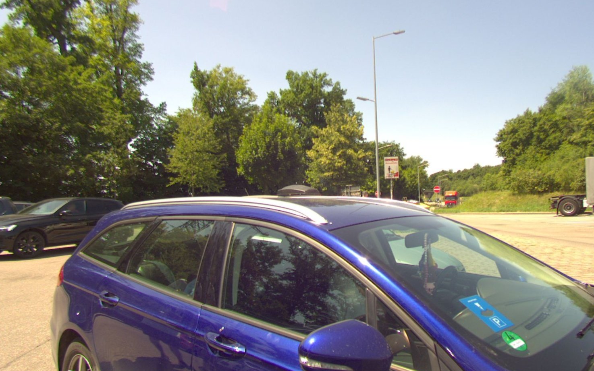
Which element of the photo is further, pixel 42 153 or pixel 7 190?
pixel 42 153

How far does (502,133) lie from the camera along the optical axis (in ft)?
158

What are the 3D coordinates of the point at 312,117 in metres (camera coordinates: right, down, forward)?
(2.85, -11.82, 72.00)

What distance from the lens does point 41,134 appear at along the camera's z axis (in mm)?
29776

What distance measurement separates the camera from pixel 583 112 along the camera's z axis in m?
41.0

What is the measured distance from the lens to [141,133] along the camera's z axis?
41.3m

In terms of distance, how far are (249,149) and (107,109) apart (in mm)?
11067

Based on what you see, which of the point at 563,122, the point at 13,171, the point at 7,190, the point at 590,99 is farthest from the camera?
the point at 563,122

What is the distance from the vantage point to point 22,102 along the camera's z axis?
26.3 metres

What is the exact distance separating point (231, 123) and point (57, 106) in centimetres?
2627

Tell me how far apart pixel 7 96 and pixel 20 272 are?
23.8 m

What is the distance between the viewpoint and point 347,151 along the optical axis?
23566mm

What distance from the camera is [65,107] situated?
31187 mm

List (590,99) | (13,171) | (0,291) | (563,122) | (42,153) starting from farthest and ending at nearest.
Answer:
(563,122)
(590,99)
(42,153)
(13,171)
(0,291)

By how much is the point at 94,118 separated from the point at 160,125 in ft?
34.6

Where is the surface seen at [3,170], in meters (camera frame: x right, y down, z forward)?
(-17.72, -0.84, 25.30)

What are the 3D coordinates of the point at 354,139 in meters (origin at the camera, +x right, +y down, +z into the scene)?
(3.51, -2.73, 24.30)

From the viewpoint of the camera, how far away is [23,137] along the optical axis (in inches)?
1042

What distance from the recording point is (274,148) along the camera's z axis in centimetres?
3504

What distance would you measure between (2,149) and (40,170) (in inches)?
85.6

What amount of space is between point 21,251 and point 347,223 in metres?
11.5

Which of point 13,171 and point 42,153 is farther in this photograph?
point 42,153

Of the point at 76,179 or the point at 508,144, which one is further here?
the point at 508,144
